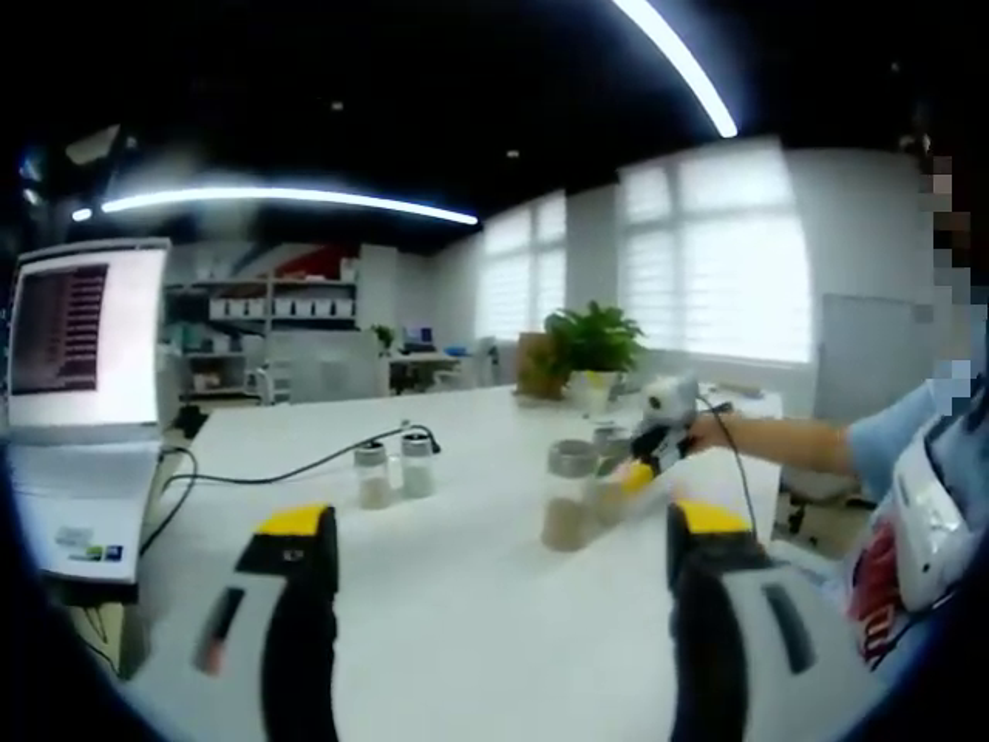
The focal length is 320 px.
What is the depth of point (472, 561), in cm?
30.4
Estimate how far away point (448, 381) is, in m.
2.783
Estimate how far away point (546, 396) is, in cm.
124.1
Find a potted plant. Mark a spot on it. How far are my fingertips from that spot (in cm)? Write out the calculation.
Where the fingertips would meet: pixel (496, 491), depth ~ 12.4 cm
Potted plant: pixel (595, 340), depth ~ 103.9 cm
Ahead = object depth - fingertip depth = 103.9 - 12.4 = 91.5 cm
Right of the fingertips ~ 31.0 cm
Down from the fingertips ~ -13.8 cm
Total distance = sqrt(ahead**2 + right**2 + down**2) = sqrt(91.5**2 + 31.0**2 + (-13.8)**2) = 97.6 cm
